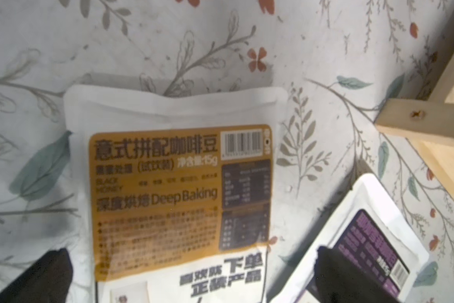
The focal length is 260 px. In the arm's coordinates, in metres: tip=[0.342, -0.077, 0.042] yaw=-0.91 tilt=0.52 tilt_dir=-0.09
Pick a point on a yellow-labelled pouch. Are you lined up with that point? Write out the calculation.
Yellow-labelled pouch: at (180, 189)
Where the gripper would land: (176, 240)
Offset right in the picture ≈ 0.001 m
Offset up in the picture ≈ 0.021 m
Picture right, in the arm's axes = (cos(yaw), sin(yaw)) = (cos(-0.91), sin(-0.91)) = (0.614, -0.790)
Picture up, in the arm's axes = (-sin(yaw), cos(yaw)) = (0.790, 0.614)
Move = offset right · picture right + offset up · picture up = 0.001 · (0.614, -0.790) + 0.021 · (0.790, 0.614) = (0.017, 0.012) m
Goal = tip + move = (0.342, -0.077) + (0.017, 0.012) = (0.359, -0.065) m
Length of the move = √(0.017² + 0.012²) = 0.021 m
Lined up (within 0.02 m)? 0.021 ≥ 0.02, so no
